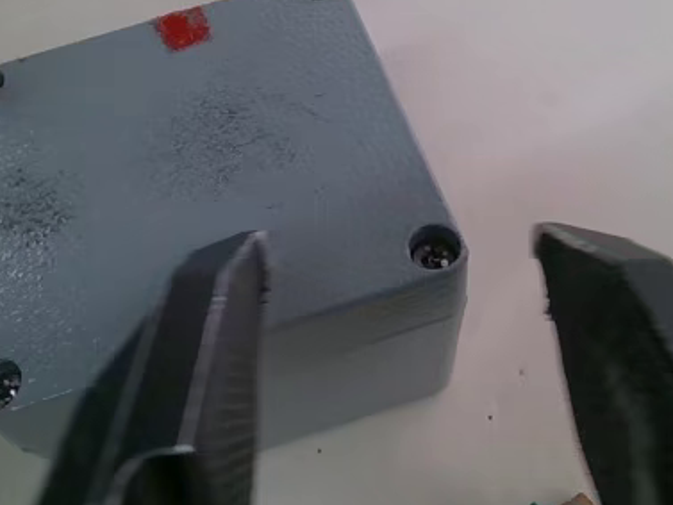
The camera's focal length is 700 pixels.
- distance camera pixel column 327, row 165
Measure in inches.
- 5 in.
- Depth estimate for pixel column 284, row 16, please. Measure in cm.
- 14 cm.
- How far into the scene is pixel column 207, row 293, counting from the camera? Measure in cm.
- 8 cm.
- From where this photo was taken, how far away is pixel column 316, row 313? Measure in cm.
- 11 cm.
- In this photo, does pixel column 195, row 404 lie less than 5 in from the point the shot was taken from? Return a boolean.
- True
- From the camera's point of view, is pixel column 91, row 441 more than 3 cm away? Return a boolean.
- True
